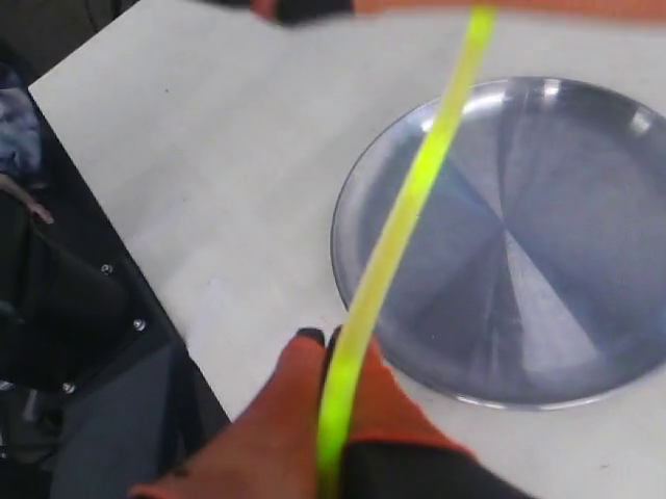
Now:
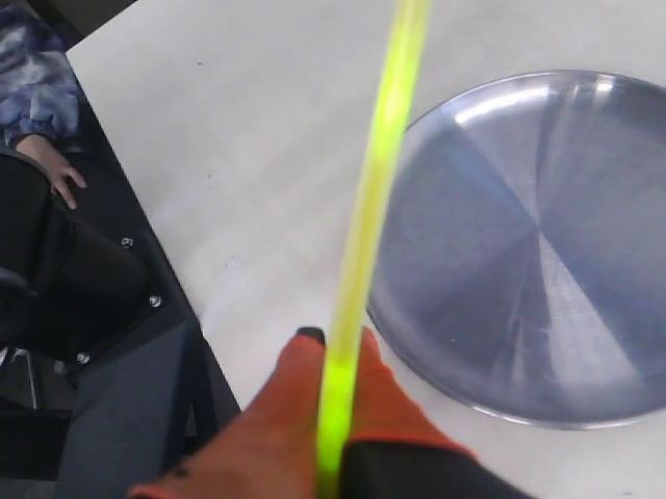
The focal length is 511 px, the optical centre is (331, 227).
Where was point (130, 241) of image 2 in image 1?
[110, 268]
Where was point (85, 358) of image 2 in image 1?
[71, 387]
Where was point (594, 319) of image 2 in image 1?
[561, 306]
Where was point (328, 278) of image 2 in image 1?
[309, 288]
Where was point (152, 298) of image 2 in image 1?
[136, 322]
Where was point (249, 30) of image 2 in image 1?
[214, 56]
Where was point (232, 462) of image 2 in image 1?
on the gripper
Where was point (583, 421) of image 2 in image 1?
[557, 401]
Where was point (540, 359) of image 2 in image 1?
[515, 347]
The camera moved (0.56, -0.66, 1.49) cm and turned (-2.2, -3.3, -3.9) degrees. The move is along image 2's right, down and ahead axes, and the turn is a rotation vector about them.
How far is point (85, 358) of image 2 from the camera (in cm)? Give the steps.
Same point in image 1: (71, 387)
Lens distortion: small
With the camera's turn undone = (71, 387) rotated by (2.2, 3.3, 3.9) degrees = (100, 345)
Parallax in x = 100 - 85 = 15 px
Pixels from centre = 100 - 331 = -231 px
Depth = (focal length * move right - pixels from centre * move ahead) / parallax = (511 * 0.56 - (-231) * 1.49) / 15 = (286.16 - (-344.19)) / 15 = 630.35 / 15 = 42.0 cm
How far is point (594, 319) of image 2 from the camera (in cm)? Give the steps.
Same point in image 1: (561, 306)
Lens distortion: small
With the camera's turn undone = (561, 306) rotated by (2.2, 3.3, 3.9) degrees = (590, 305)
Parallax in y = 305 - 319 = -14 px
Pixels from centre = 305 - 227 = 78 px
Depth = (focal length * move down - pixels from centre * move ahead) / parallax = (511 * (-0.66) - 78 * 1.49) / (-14) = (-337.26 - 116.22) / (-14) = -453.48 / (-14) = 32.4 cm
